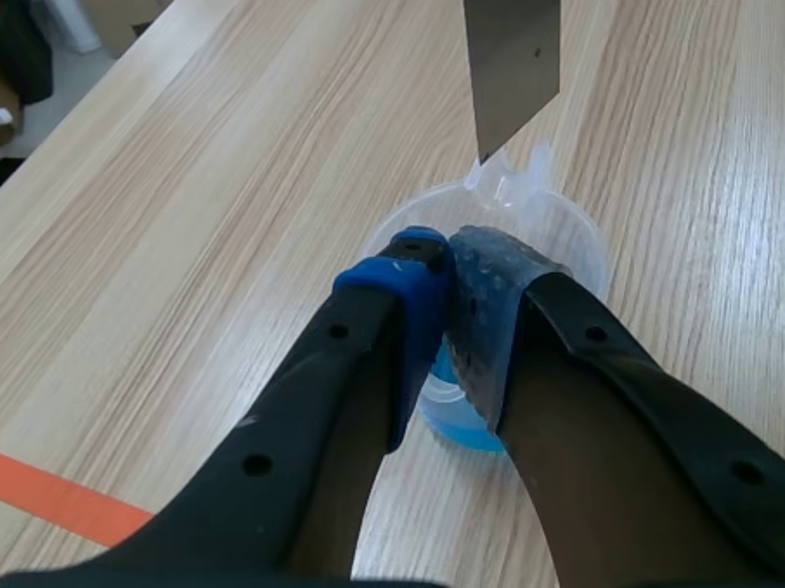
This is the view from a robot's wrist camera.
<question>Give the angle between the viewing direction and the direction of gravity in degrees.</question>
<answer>39</answer>
